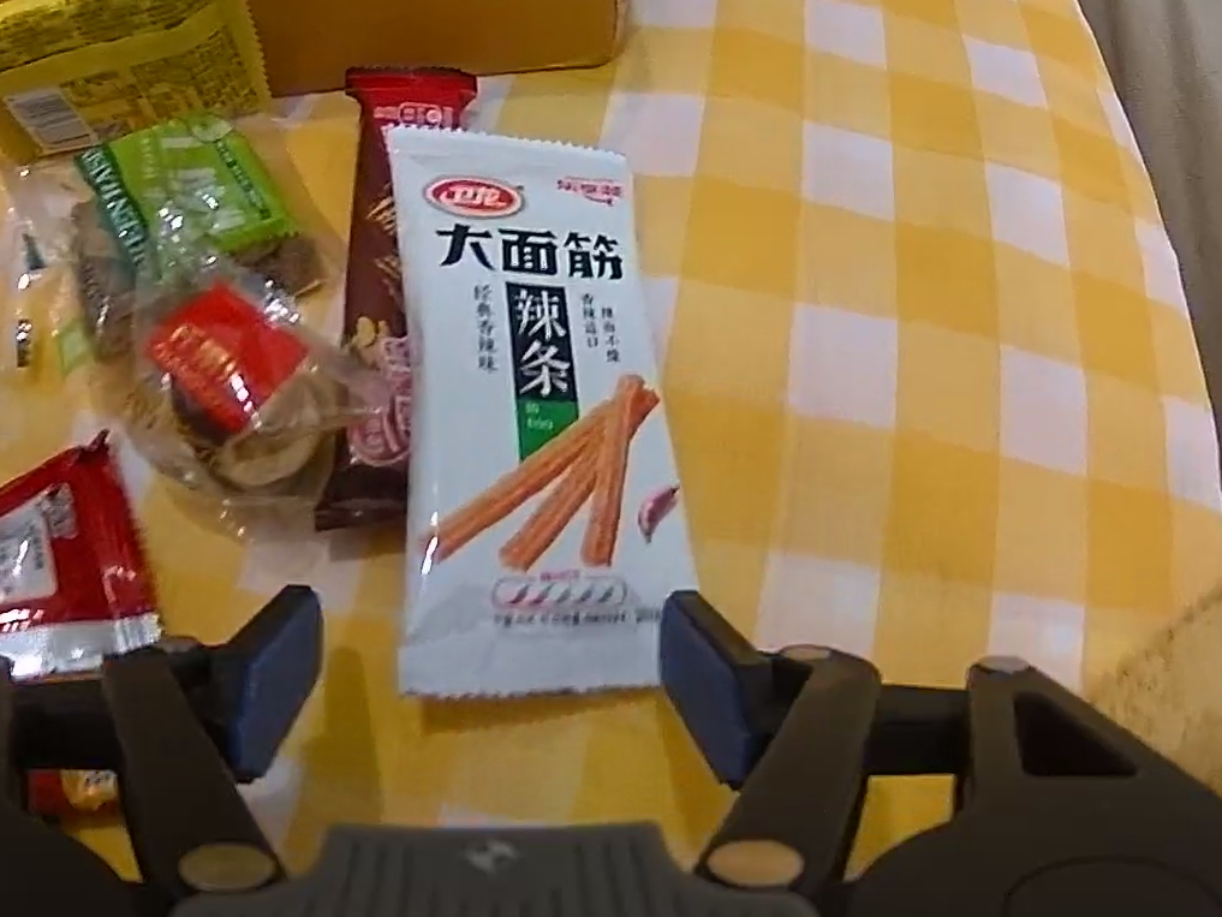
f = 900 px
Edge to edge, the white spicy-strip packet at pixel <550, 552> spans 5.3 cm.
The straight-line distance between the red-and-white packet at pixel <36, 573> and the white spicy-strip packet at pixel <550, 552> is 10.8 cm.
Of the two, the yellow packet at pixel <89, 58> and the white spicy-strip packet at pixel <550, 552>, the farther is the yellow packet.
